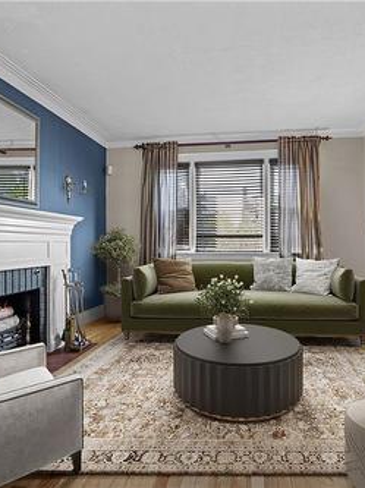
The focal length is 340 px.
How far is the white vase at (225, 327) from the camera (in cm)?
249.8
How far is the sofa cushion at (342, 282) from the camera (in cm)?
375.8
